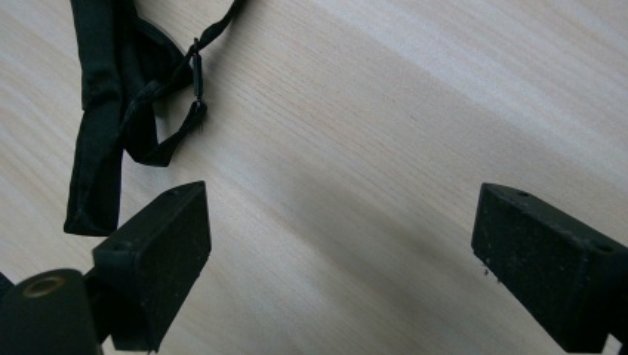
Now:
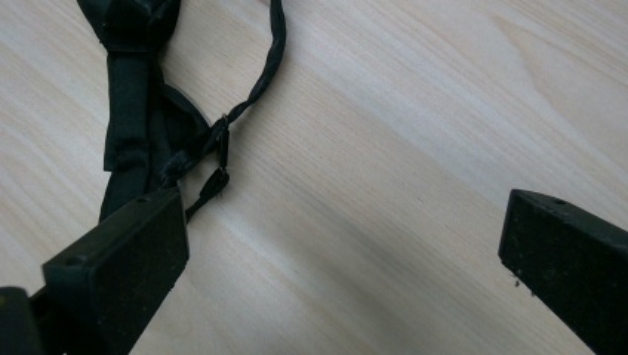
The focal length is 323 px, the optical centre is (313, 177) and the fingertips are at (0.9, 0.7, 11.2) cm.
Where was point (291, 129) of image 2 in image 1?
[270, 54]
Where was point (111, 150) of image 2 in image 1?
[85, 85]
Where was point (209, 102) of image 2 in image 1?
[185, 34]
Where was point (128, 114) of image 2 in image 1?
[95, 45]
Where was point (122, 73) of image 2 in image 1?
[85, 2]
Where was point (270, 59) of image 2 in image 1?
out of view
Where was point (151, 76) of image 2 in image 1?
[119, 5]
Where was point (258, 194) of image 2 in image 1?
[240, 126]
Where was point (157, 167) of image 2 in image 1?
[131, 99]
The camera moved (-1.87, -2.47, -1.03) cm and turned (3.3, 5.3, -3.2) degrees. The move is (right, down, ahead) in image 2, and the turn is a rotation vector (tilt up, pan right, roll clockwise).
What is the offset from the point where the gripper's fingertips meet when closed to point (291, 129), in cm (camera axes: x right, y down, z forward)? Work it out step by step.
Same point in image 1: (270, 54)
Lens distortion: small
Corrected for the turn = (270, 54) rotated by (-3.3, -5.3, 3.2) degrees = (247, 70)
Disparity in y = 70 - 129 = -59 px
Pixels from centre = 70 - 177 = -107 px
Depth = (focal length * move down - pixels from centre * move ahead) / disparity = (323 * (-2.47) - (-107) * (-1.03)) / (-59) = (-797.81 - 110.21) / (-59) = -908.02 / (-59) = 15.4 cm
Right of the camera = (x - centre x) * depth / focal length = (291 - 313) * 15.4 / 323 = -1.0 cm
Down from the camera = (y - centre y) * depth / focal length = (129 - 177) * 15.4 / 323 = -2.3 cm
Offset = (right, down, depth) - fingertips = (-1.0, -2.3, 15.4) - (0.9, 0.7, 11.2) = (-1.9, -3.0, 4.2) cm
Between the fingers? no
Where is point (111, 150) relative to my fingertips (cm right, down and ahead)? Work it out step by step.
Same point in image 1: (85, 85)
Lens distortion: small
Corrected for the turn = (85, 85) rotated by (-3.3, -5.3, 3.2) degrees = (47, 85)
Disparity in y = 85 - 150 = -65 px
Pixels from centre = 85 - 177 = -92 px
Depth = (focal length * move down - pixels from centre * move ahead) / disparity = (323 * (-2.47) - (-92) * (-1.03)) / (-65) = (-797.81 - 94.76) / (-65) = -892.57 / (-65) = 13.7 cm
Right of the camera = (x - centre x) * depth / focal length = (111 - 313) * 13.7 / 323 = -8.6 cm
Down from the camera = (y - centre y) * depth / focal length = (150 - 177) * 13.7 / 323 = -1.1 cm
Offset = (right, down, depth) - fingertips = (-8.6, -1.1, 13.7) - (0.9, 0.7, 11.2) = (-9.5, -1.8, 2.5) cm
Between the fingers? no
